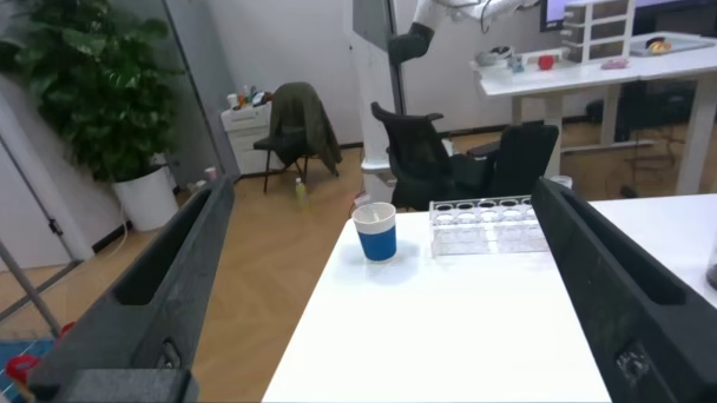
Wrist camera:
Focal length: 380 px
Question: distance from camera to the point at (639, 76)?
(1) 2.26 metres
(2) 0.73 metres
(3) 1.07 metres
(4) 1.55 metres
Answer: 4

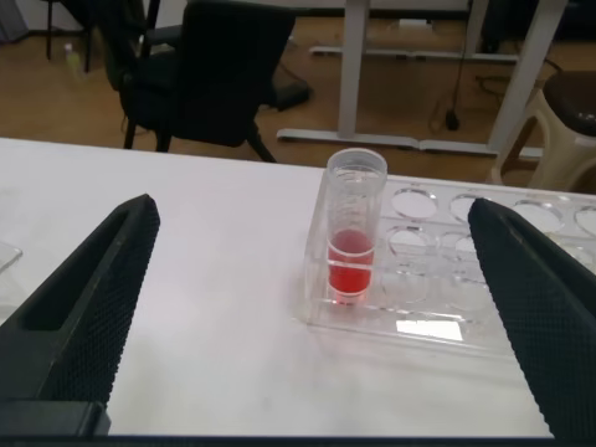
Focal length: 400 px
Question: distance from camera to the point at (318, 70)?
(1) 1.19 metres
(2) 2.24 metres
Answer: 2

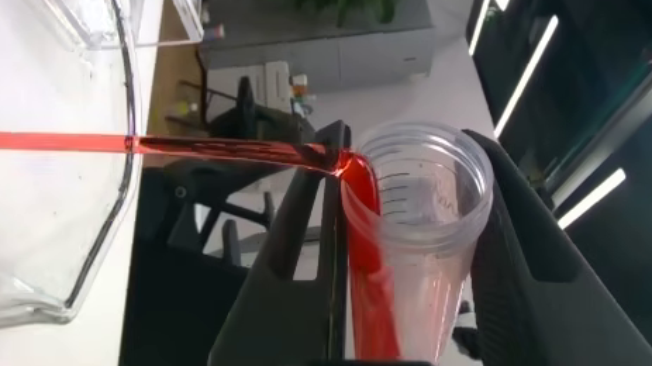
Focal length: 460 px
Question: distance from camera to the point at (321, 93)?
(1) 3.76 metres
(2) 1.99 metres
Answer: 1

